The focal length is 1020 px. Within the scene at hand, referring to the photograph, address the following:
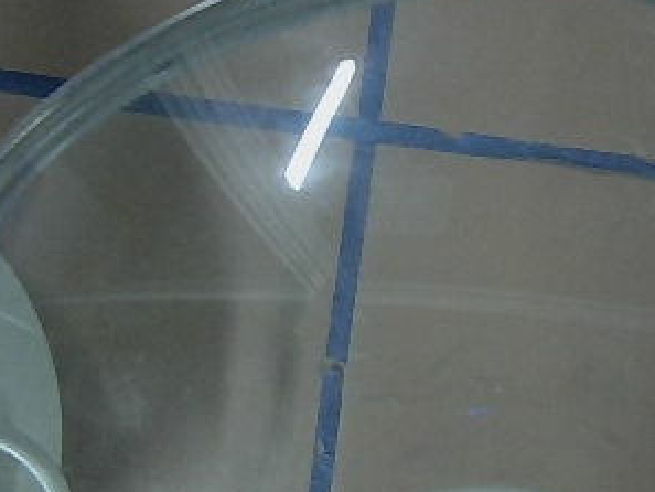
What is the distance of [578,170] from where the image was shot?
44.8 centimetres

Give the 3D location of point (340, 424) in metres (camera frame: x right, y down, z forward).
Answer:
(0.006, 0.082, 0.465)

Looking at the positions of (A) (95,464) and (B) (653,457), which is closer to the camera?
(A) (95,464)

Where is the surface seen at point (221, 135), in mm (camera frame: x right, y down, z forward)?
(-44, -46, 434)

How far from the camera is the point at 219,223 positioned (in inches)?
17.17

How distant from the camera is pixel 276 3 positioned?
0.194m

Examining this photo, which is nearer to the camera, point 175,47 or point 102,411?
point 175,47

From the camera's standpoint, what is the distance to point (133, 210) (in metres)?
0.400

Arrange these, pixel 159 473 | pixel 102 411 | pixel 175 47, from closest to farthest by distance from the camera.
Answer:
pixel 175 47
pixel 102 411
pixel 159 473

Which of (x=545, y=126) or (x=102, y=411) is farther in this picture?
(x=545, y=126)

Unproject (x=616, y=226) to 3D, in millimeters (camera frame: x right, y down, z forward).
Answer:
(129, -9, 449)

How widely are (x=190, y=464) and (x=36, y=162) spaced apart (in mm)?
274

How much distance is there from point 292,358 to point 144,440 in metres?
0.072

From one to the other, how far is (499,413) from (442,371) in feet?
0.108

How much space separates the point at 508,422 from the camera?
45.9 cm

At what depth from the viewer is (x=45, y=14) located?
45.7 cm

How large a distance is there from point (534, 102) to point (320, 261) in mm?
118

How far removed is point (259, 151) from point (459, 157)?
88 mm

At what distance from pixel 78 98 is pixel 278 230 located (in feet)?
0.821

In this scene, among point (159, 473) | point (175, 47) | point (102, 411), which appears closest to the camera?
point (175, 47)

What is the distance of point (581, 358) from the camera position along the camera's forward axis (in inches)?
17.90

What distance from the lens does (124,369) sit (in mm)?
424

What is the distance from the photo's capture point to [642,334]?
452 millimetres
